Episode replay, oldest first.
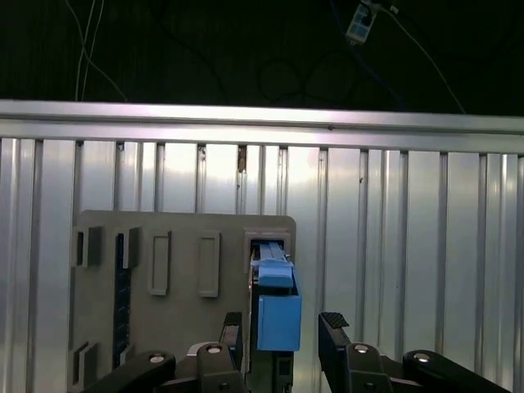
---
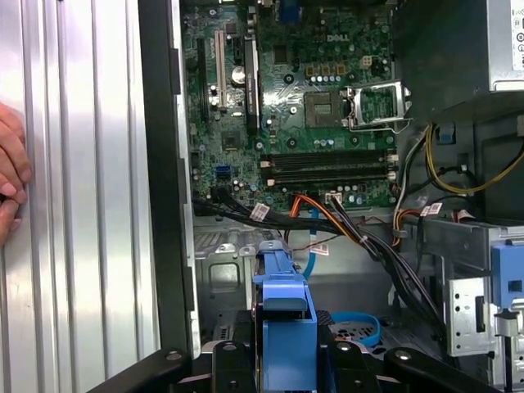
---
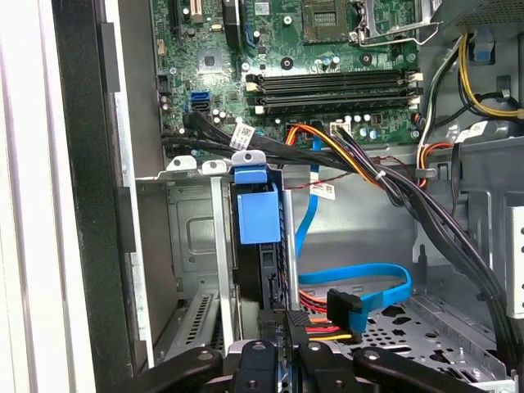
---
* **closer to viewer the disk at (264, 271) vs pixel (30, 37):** disk at (264, 271)
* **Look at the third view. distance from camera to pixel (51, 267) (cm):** 32.8
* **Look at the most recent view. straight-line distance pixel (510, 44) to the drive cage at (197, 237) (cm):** 36.6
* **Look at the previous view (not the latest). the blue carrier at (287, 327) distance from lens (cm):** 11.6
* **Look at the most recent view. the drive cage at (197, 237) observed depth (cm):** 32.5
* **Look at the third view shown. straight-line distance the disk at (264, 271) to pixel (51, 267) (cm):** 26.5
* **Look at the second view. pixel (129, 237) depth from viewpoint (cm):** 39.4
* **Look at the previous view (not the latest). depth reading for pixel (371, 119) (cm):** 38.9
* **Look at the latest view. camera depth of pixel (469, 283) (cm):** 26.7
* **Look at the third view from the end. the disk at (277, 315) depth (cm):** 15.6
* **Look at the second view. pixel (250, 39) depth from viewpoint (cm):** 31.3
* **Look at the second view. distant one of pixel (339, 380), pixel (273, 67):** pixel (273, 67)
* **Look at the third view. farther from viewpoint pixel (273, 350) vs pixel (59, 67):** pixel (59, 67)
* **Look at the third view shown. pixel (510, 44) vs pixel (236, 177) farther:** pixel (510, 44)
